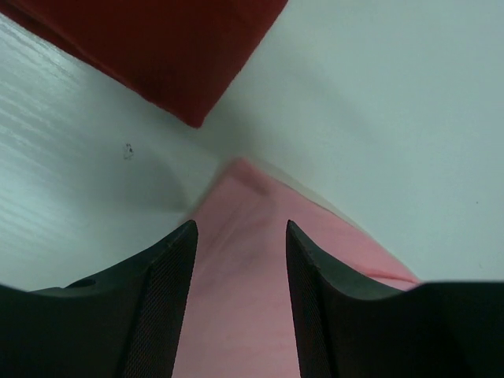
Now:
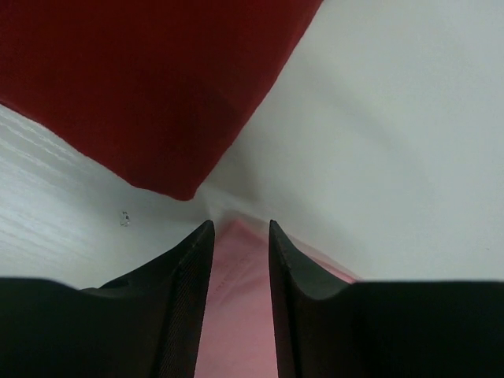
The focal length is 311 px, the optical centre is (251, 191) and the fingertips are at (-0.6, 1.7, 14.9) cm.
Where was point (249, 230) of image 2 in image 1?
[254, 169]
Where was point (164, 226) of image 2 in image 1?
[170, 158]
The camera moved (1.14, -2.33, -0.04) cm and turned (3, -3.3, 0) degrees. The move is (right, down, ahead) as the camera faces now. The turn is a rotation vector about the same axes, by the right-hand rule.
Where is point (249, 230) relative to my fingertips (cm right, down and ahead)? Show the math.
Same point in image 1: (254, 169)
Lens distortion: small
With the camera's turn undone = (254, 169) rotated by (-3, 3.3, 0) degrees = (272, 185)
Parallax in y = 185 - 230 = -45 px
Pixels from centre = 185 - 191 = -6 px
Depth = (focal length * move down - pixels from centre * move ahead) / parallax = (311 * (-2.33) - (-6) * (-0.04)) / (-45) = (-724.63 - 0.24) / (-45) = -724.87 / (-45) = 16.1 cm
Right of the camera = (x - centre x) * depth / focal length = (249 - 251) * 16.1 / 311 = -0.1 cm
Down from the camera = (y - centre y) * depth / focal length = (230 - 191) * 16.1 / 311 = 2.0 cm
From the fingertips = (right, down, depth) - fingertips = (-0.1, 2.0, 16.1) - (-0.6, 1.7, 14.9) = (0.5, 0.3, 1.2) cm
Between the fingers? maybe
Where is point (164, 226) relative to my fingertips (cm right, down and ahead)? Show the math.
Same point in image 1: (170, 158)
Lens distortion: small
With the camera's turn undone = (170, 158) rotated by (-3, 3.3, 0) degrees = (189, 175)
Parallax in y = 175 - 226 = -51 px
Pixels from centre = 175 - 191 = -16 px
Depth = (focal length * move down - pixels from centre * move ahead) / parallax = (311 * (-2.33) - (-16) * (-0.04)) / (-51) = (-724.63 - 0.64) / (-51) = -725.27 / (-51) = 14.2 cm
Right of the camera = (x - centre x) * depth / focal length = (164 - 251) * 14.2 / 311 = -4.0 cm
Down from the camera = (y - centre y) * depth / focal length = (226 - 191) * 14.2 / 311 = 1.6 cm
From the fingertips = (right, down, depth) - fingertips = (-4.0, 1.6, 14.2) - (-0.6, 1.7, 14.9) = (-3.4, -0.1, -0.7) cm
Between the fingers? maybe
